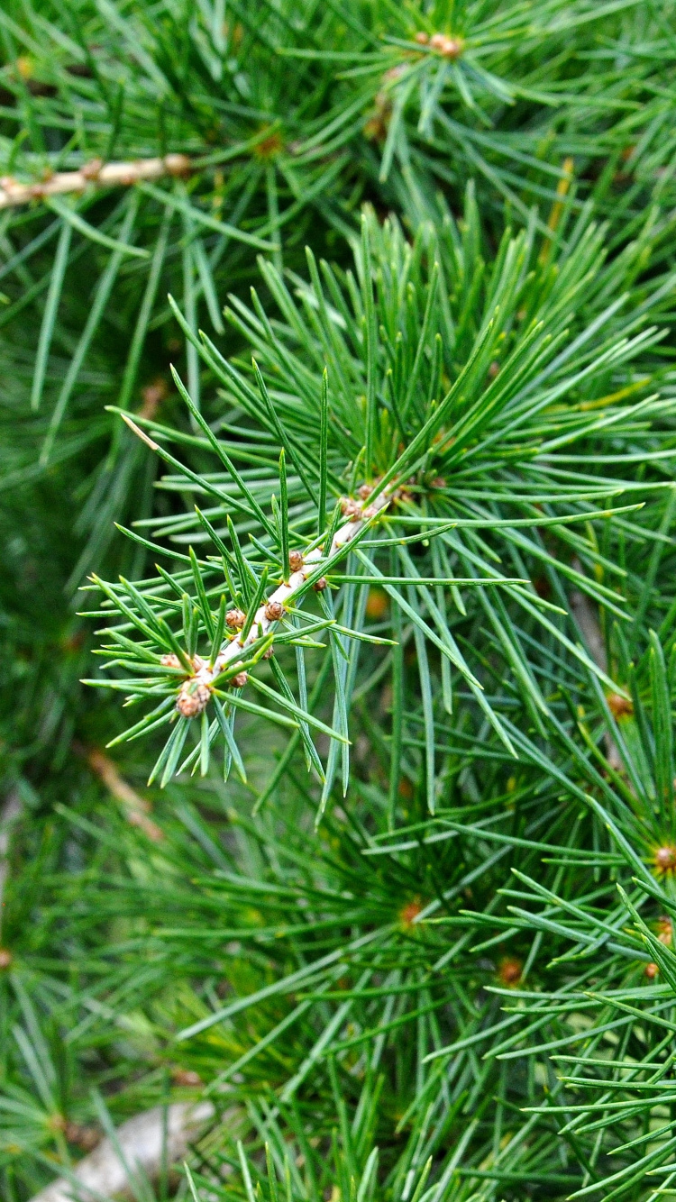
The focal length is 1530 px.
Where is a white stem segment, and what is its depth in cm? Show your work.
Location: (278, 596)
Endpoints: (177, 707), (387, 490)
Apparent span = √((387 − 177)² + (707 − 490)²) = 302 px
True span ≈ 4.8 cm
Distance from the camera = focal length × true span ÷ apparent span = 1530 × 4.8 ÷ 302 = 24.3 cm
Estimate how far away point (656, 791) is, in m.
0.293
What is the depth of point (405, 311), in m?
0.296
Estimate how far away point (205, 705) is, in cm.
23.2
